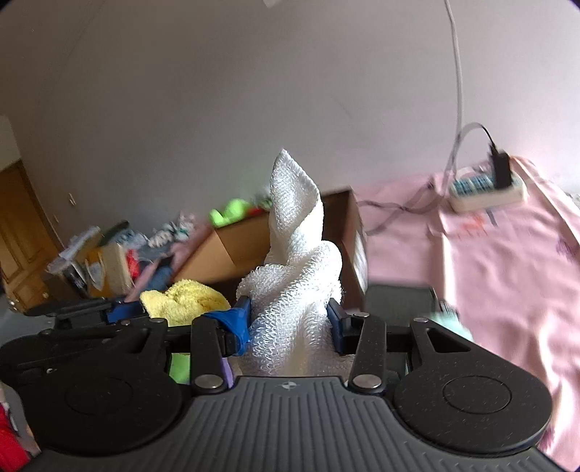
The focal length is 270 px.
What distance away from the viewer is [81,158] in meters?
1.124

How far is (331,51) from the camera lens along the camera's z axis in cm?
56.5

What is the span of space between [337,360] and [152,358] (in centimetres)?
7.4

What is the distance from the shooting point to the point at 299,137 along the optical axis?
70.8 centimetres

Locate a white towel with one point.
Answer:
(297, 272)

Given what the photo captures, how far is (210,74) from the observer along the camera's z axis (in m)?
0.700

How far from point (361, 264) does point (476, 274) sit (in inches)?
6.46

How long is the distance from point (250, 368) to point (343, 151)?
66.4 cm

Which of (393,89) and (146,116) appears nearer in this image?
(393,89)

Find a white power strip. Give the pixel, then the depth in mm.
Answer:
[486,188], 408 mm

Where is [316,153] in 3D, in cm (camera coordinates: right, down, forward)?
(7.2, -22.6, 71.4)

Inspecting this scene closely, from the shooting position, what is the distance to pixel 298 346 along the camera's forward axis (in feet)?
0.359

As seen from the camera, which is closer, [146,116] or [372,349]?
[372,349]

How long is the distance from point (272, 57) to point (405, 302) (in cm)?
70.6

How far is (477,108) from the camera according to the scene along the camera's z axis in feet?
1.622

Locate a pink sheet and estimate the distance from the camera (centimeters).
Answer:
[508,272], 25.4 centimeters

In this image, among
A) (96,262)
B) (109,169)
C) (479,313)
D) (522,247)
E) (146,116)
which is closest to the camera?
(479,313)

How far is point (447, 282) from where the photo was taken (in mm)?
287

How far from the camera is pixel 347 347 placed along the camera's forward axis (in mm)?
97

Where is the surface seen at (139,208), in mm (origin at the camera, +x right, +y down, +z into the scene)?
(-683, -126, 1085)
